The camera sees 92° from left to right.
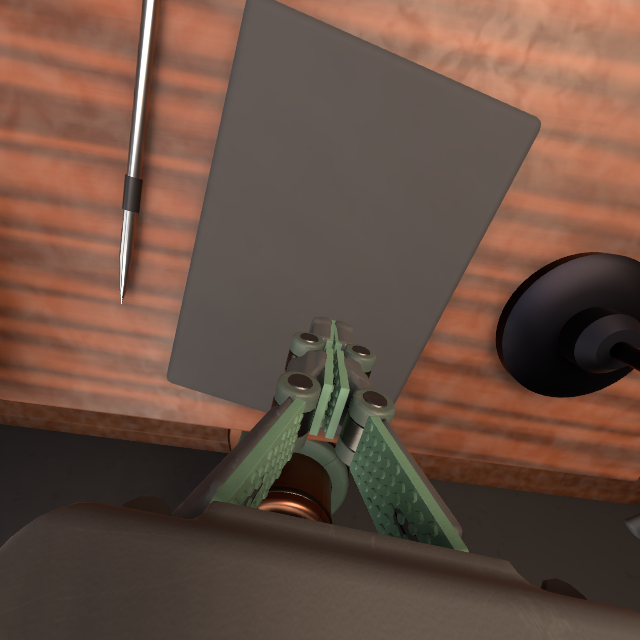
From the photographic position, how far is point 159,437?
144.8cm

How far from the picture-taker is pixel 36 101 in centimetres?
35.5

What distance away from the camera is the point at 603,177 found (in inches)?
14.46

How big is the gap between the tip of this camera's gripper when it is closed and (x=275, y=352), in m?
0.272

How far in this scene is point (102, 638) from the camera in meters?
0.028

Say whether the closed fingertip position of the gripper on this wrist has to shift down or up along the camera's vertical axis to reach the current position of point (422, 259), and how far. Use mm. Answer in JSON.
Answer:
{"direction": "up", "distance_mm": 93}

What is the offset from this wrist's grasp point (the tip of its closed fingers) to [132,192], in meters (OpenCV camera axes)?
(-0.232, -0.171, 0.200)

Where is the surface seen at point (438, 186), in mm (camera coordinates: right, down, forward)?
(137, -155, 353)

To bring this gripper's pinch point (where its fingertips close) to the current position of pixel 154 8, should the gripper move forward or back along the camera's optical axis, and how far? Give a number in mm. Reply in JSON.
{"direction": "forward", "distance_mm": 144}

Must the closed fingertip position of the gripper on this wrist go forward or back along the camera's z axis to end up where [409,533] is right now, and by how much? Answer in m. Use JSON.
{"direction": "back", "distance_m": 0.092}

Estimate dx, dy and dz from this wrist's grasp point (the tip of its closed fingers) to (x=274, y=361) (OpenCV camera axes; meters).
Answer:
(-0.070, 0.042, 0.267)

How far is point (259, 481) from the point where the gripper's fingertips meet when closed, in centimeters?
9.7

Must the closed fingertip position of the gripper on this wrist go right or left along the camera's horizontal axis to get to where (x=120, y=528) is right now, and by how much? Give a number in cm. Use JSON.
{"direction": "left", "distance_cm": 2.9}

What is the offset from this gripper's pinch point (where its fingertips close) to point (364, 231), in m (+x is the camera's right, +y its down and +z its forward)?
(0.050, -0.125, 0.203)

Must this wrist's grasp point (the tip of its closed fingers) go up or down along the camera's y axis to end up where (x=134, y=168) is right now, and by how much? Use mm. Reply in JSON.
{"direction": "up", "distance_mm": 196}

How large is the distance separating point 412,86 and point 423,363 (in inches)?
13.57

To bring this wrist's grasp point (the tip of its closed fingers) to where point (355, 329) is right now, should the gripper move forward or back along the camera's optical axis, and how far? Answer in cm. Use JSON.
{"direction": "forward", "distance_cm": 24.7}

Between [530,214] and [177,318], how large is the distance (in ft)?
1.616

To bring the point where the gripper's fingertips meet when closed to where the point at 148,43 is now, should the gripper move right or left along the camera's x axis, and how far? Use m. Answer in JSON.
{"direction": "left", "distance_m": 0.185}

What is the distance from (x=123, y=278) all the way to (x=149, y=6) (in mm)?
295
